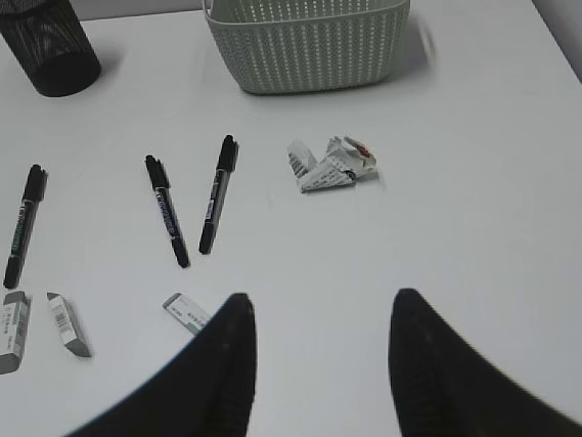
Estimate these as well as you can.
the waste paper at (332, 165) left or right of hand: Right
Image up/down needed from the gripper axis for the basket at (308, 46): Up
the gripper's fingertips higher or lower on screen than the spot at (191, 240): Lower
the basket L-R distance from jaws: Left 0.3 in
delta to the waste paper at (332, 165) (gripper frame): Right 0.5 in / down 2.3 in / forward 12.7 in
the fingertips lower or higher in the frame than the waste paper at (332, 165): Lower
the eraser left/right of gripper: Left
